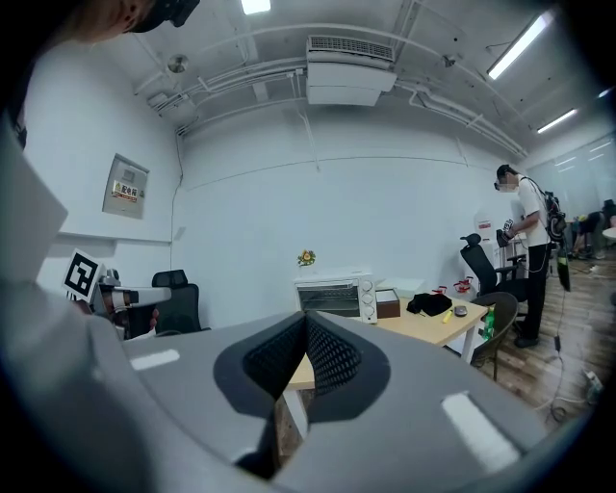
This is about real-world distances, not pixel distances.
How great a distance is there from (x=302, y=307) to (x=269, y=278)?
0.747m

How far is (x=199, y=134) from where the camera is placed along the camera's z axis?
1.500m

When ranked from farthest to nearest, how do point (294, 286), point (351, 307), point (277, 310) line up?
1. point (277, 310)
2. point (294, 286)
3. point (351, 307)

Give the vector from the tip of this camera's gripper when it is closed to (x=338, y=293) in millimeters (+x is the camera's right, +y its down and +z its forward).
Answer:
(154, 204, 596)

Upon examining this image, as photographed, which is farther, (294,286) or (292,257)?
(292,257)

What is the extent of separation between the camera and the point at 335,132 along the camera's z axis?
151.2 cm

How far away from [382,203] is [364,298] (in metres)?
1.203

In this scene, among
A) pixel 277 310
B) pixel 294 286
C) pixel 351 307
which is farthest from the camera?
pixel 277 310

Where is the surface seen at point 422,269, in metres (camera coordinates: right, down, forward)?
(1.293, 0.308, 1.407)

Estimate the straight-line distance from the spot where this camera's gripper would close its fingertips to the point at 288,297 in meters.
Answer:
1.409

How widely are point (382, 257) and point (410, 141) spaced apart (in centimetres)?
166.0

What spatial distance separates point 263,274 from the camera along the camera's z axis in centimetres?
142.5

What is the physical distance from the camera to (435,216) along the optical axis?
1441mm

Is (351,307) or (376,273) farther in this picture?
(376,273)

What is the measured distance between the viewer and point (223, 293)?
1.420 meters

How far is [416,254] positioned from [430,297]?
3.119 feet

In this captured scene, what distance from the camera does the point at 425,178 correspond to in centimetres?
147.2

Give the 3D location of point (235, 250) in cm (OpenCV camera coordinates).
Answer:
(-78.3, 9.1, 144.4)

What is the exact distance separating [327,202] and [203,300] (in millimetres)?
1804

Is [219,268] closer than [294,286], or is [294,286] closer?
[294,286]

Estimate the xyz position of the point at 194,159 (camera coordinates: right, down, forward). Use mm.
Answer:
(-1539, -1119, 1501)

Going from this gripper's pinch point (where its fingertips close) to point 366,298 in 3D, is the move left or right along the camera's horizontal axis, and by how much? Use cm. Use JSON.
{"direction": "right", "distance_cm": 27.1}

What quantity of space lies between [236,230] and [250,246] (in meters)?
0.239

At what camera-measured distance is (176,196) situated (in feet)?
4.567

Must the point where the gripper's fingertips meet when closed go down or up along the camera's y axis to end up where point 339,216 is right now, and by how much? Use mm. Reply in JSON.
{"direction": "up", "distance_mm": 320}

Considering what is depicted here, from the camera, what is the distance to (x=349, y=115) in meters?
1.523

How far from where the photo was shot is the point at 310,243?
56.66 inches
